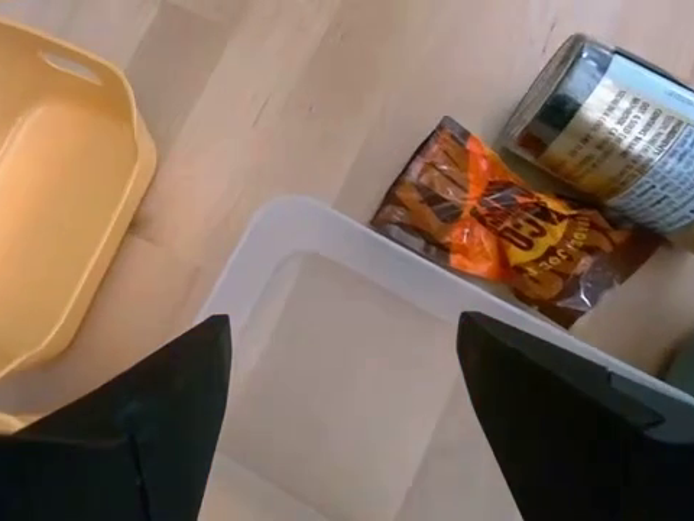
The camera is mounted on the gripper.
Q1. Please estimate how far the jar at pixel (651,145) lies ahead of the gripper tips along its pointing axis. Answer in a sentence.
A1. Looking down the gripper's axis, the fingertips are behind the jar at pixel (651,145) by 10.0 cm.

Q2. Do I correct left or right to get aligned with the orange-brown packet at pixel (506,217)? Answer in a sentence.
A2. Compared with the jaws, the orange-brown packet at pixel (506,217) is off to the right.

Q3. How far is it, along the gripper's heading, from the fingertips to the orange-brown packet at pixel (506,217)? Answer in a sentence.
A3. Moving straight along its axis, the tool tip reaches the level of the orange-brown packet at pixel (506,217) after 12.1 cm.

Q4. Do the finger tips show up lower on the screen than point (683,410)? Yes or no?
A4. No.

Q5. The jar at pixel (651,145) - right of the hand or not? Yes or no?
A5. yes

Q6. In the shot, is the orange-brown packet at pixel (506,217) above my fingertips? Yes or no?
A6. Yes.

